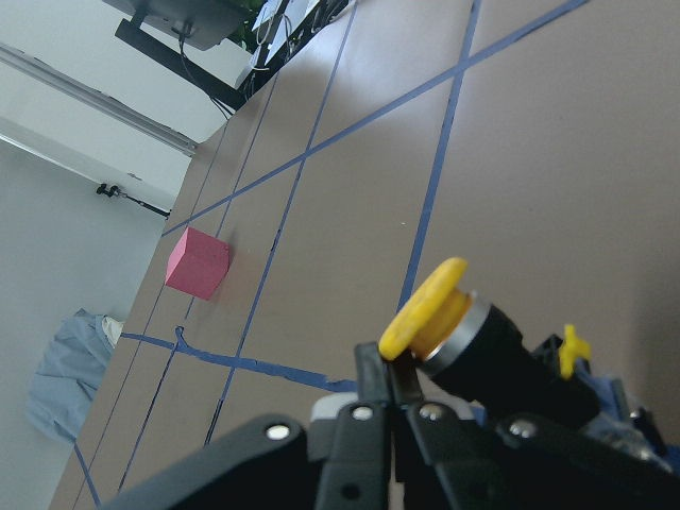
Quick one: depth of pixel [473, 487]? Report lengths in centimeters. Return JSON.
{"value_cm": 8}
hey which is further back, pixel [136, 358] or pixel [133, 320]
Return JSON.
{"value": "pixel [133, 320]"}
Pixel [536, 472]: less than 6.8 cm from camera? Return JSON.
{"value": false}
For this image, is pixel [391, 123] less than 26 cm away from the camera? Return JSON.
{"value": false}
